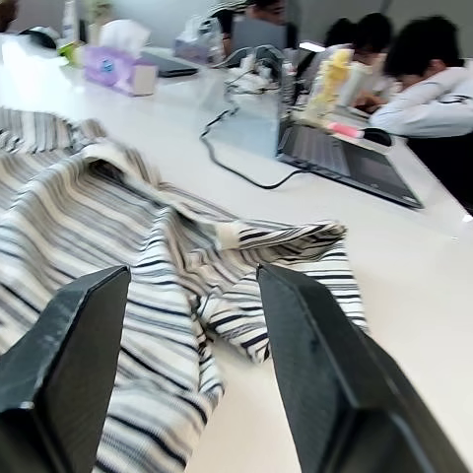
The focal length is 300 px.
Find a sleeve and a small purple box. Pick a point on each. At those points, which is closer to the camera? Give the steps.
Sleeve: at (439, 107), depth: about 99.9 cm
Small purple box: at (112, 68), depth: about 62.2 cm
Depths: 62.2 < 99.9
Answer: small purple box
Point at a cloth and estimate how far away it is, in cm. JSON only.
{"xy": [46, 202], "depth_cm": 24.6}
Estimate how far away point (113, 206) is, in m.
0.28
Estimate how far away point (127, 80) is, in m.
0.62
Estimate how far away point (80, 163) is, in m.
0.29
